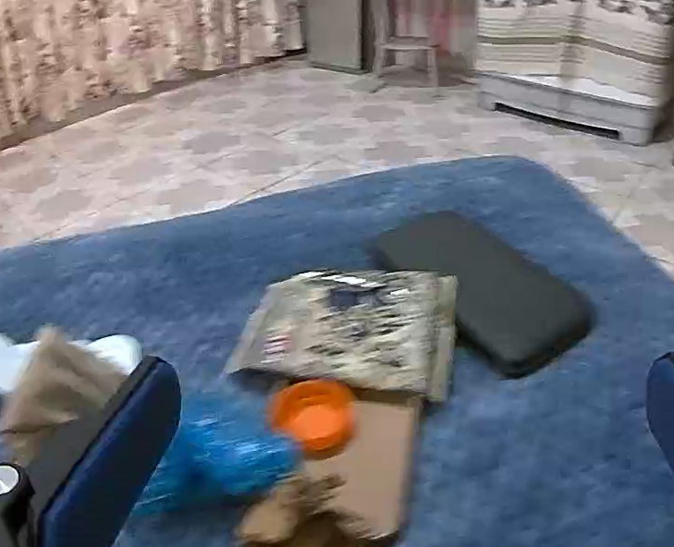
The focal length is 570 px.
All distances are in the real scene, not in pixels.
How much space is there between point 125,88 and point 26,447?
2.540m

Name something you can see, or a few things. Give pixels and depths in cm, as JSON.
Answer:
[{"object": "black case", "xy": [489, 293], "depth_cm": 35.8}, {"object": "cardboard sheet", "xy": [382, 445], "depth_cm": 27.9}, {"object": "crumpled blue bag", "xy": [216, 460], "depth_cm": 22.7}, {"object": "crumpled brown paper", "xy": [309, 528], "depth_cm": 21.5}, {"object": "brown paper scrap", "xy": [58, 390], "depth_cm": 24.7}, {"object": "patterned pouch", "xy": [354, 330], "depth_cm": 33.4}]

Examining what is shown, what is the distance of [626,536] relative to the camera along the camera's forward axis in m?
0.221

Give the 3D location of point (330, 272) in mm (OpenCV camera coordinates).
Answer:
(-4, -1, 378)

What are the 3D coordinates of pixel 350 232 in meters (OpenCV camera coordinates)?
(0.011, -0.031, 0.437)

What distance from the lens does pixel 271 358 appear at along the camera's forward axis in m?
0.320

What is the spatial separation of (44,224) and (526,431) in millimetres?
1634

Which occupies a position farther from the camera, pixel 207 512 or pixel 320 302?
pixel 320 302

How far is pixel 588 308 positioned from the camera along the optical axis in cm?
33.8

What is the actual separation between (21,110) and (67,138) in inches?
9.93

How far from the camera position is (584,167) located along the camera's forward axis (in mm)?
1718

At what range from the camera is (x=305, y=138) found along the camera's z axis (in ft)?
6.626

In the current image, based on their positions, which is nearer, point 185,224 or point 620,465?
point 620,465

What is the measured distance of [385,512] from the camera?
245 mm

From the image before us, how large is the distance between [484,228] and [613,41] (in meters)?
1.741

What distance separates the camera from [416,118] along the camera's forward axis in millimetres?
2156

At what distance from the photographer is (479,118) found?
213.1 centimetres
